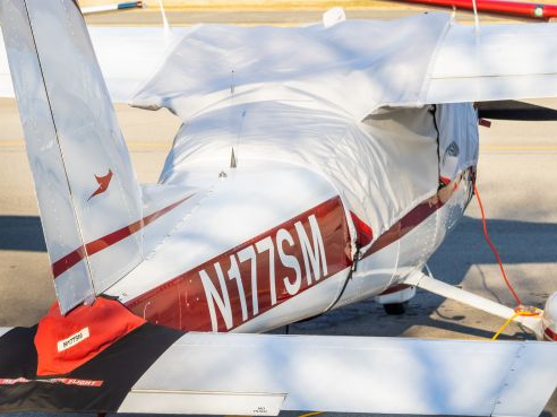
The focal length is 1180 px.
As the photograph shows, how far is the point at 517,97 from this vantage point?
8909 mm

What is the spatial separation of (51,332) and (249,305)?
165cm

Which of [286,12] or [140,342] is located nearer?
[140,342]

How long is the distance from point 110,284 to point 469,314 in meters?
5.40

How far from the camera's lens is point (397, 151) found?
8.91 meters

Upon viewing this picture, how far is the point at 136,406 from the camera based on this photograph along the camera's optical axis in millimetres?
5296

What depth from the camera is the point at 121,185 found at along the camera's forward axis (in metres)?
6.38

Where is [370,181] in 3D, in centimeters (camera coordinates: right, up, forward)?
(66, 19, 842)

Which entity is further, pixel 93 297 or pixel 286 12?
pixel 286 12

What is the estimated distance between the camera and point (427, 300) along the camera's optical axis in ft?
36.5

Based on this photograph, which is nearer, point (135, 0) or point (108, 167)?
point (108, 167)

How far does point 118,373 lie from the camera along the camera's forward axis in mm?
5490

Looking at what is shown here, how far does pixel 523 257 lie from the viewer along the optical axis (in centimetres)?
1236

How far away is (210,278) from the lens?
21.9 feet

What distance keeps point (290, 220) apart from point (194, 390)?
2264mm

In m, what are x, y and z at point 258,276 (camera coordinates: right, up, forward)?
(-0.12, -0.41, 7.07)

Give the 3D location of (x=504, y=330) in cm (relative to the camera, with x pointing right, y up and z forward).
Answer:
(199, -108, 1036)

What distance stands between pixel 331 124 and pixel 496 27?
2151 mm

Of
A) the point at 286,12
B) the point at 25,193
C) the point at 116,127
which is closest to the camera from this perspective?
the point at 116,127

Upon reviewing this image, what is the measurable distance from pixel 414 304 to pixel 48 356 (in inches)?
234

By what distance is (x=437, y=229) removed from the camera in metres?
9.54

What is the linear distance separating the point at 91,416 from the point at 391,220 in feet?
8.38

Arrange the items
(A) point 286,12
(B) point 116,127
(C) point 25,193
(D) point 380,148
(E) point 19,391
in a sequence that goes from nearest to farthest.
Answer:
(E) point 19,391 < (B) point 116,127 < (D) point 380,148 < (C) point 25,193 < (A) point 286,12
